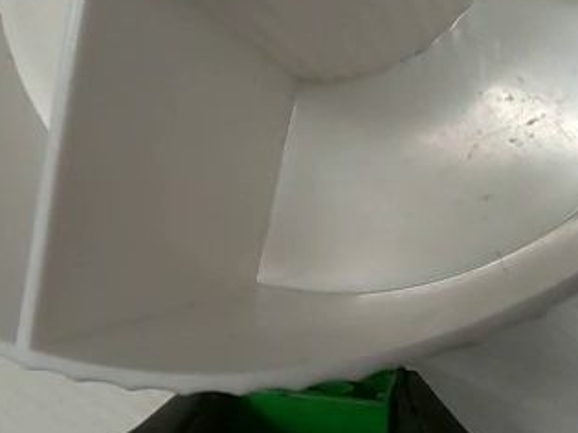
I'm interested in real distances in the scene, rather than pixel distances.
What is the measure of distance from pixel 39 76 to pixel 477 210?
0.305 feet

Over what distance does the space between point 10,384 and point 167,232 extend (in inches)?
4.47

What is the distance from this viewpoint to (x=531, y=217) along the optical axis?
0.128 meters

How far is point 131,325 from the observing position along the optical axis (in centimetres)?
8.9

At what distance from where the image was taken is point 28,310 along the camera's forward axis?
0.246 feet

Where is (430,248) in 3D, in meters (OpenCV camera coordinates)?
(0.027, 0.006, 0.134)

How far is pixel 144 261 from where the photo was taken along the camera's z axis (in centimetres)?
9.2

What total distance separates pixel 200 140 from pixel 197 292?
0.074ft

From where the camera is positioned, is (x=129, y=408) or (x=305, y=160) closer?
(x=305, y=160)

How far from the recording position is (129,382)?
7.2cm

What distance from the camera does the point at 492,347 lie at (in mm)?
152

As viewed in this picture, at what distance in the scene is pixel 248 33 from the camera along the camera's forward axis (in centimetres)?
10.4

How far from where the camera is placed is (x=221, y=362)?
73 millimetres

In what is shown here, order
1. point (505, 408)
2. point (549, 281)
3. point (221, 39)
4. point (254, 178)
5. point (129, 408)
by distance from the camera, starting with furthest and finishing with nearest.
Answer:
point (129, 408) > point (505, 408) > point (254, 178) > point (221, 39) > point (549, 281)

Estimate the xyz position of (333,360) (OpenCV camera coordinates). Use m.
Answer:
(0.004, 0.013, 0.066)

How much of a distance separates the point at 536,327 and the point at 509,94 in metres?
0.052

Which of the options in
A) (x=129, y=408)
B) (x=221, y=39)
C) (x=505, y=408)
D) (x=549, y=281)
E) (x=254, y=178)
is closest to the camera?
(x=549, y=281)

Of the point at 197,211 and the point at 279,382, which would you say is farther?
the point at 197,211

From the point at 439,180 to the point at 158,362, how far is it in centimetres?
7.5

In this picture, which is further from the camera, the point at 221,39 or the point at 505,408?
the point at 505,408

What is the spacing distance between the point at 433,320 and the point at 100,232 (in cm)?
3.9

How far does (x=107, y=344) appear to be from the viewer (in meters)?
0.081

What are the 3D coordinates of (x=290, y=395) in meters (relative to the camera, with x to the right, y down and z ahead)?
(0.000, 0.033, 0.131)
